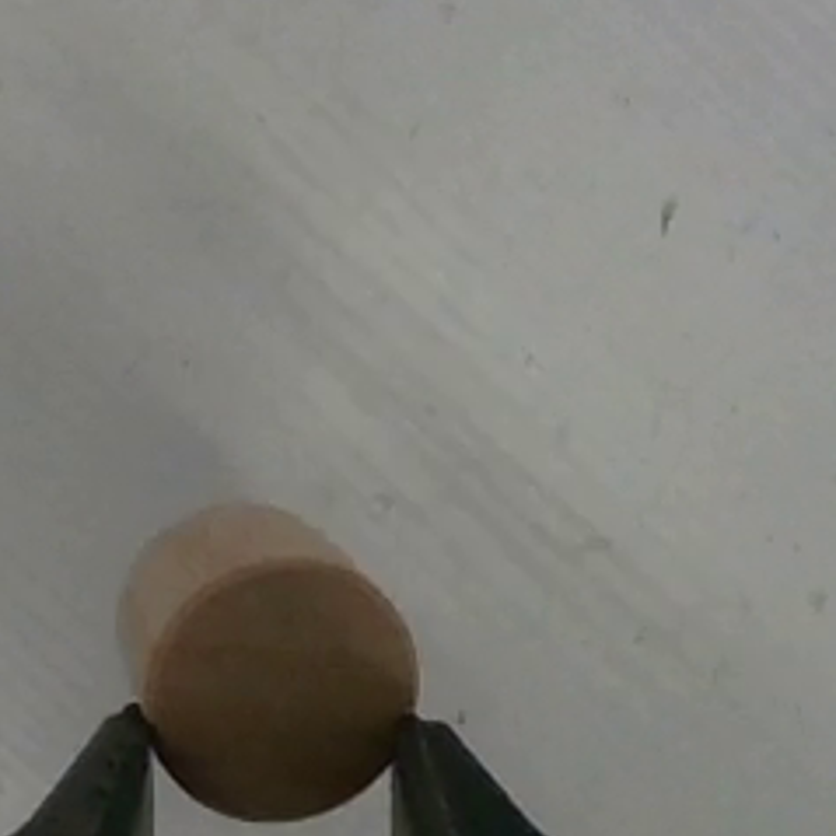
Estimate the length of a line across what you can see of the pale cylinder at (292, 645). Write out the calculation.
Real size ≈ 2.8 cm
Endpoints: (147, 718), (388, 598)
Size in the image = √((388 − 147)² + (718 − 598)²) = 269 px
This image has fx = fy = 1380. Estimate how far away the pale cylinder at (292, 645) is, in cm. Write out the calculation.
Depth = focal length × real size / size in the image = 1380 × 2.8 / 269 = 14.4 cm
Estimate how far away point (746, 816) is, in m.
0.22
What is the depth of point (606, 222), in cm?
20.0
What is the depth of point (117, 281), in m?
0.20
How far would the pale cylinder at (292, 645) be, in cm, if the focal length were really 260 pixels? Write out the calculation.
Depth = focal length × real size / size in the image = 260 × 2.8 / 269 = 2.7 cm
